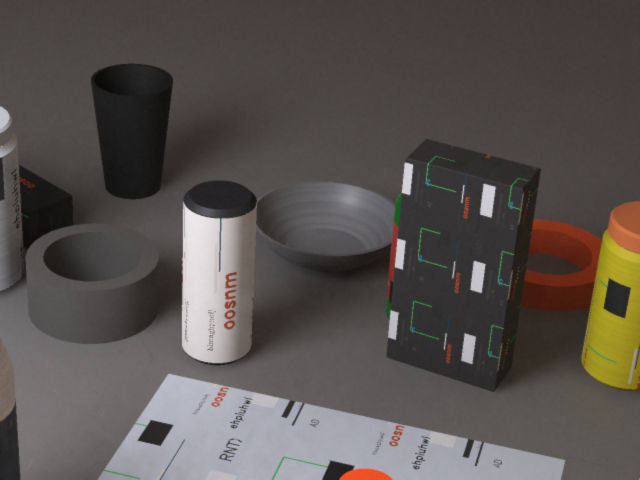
Depth comparison of the cup @ (132, 126) and the can @ (218, 271): the farther is the cup.
For the box @ (461, 262) versus the spot at (158, 135), the deeper object is the spot at (158, 135).
The camera is separated from the spot at (125, 102) by one hundred twenty-five centimetres.
Of the spot at (637, 378) and the spot at (111, 179), nearest the camera position is the spot at (637, 378).
The estimated depth of the spot at (142, 169) from the camera is one hundred twenty-nine centimetres.
